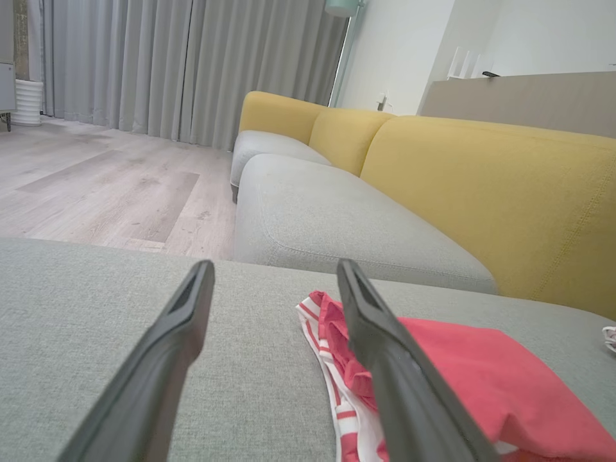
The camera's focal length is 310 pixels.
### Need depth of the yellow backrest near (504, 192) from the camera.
0.83 meters

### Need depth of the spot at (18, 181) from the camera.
1.31 meters

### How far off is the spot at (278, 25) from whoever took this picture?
3.18 meters

